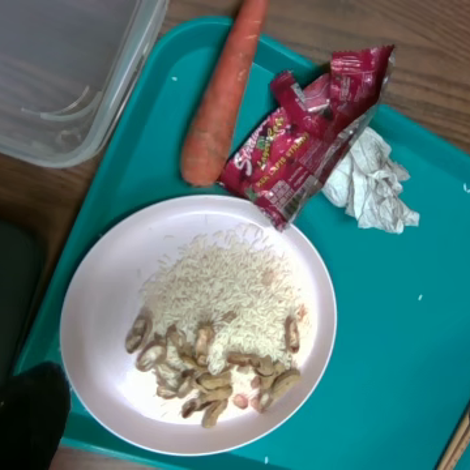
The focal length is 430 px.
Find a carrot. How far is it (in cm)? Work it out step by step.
Position in the image: (225, 97)
Edge pixels: (207, 86), (241, 96)
Apparent span = sqrt((241 - 207)**2 + (96 - 86)**2) = 35 px
True span ~ 2.1 cm
Distance = focal length * true span / apparent span = 430 * 2.1 / 35 = 25.8 cm
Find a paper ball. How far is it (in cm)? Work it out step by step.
Position in the image: (375, 189)
Edge pixels: (355, 219), (400, 166)
Apparent span = sqrt((400 - 355)**2 + (219 - 166)**2) = 70 px
True span ~ 4.7 cm
Distance = focal length * true span / apparent span = 430 * 4.7 / 70 = 28.9 cm
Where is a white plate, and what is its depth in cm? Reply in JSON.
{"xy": [102, 341], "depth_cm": 28.4}
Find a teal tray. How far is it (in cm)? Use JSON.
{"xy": [427, 328], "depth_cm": 35.6}
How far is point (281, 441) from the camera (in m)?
0.34
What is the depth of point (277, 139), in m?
0.28
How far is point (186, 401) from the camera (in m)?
0.31
